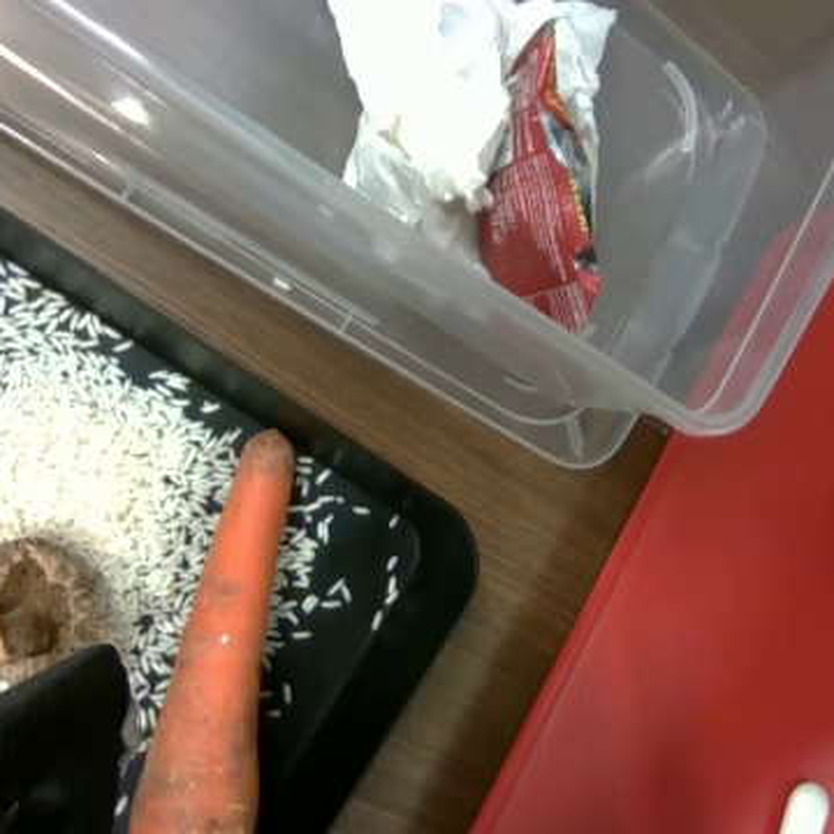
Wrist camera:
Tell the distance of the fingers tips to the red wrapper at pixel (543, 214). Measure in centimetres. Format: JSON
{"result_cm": 18}

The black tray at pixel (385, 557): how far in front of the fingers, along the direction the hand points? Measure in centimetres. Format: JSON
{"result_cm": 16}

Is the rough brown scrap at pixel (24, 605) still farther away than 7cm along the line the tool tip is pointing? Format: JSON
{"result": true}

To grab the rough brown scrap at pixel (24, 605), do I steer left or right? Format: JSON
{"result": "left"}

